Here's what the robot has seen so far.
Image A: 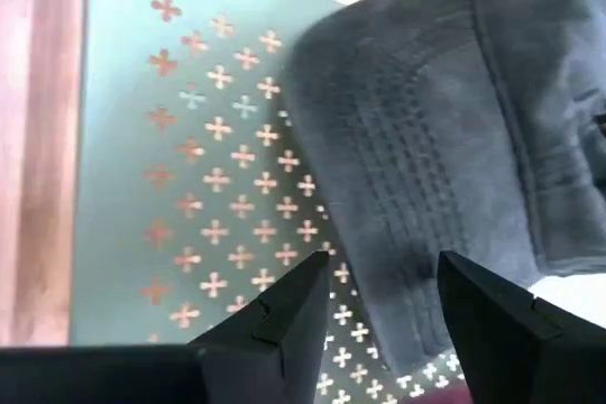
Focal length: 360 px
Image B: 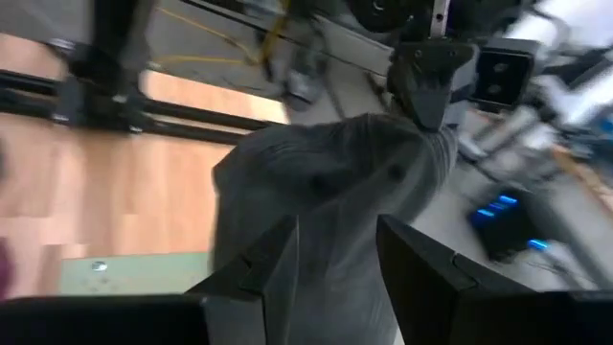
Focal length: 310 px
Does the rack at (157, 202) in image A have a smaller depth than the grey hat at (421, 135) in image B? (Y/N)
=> Y
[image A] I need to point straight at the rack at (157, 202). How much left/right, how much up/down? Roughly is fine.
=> Left 0.06 m, up 0.02 m
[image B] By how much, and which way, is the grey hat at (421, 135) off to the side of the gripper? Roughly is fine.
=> Right 0.06 m
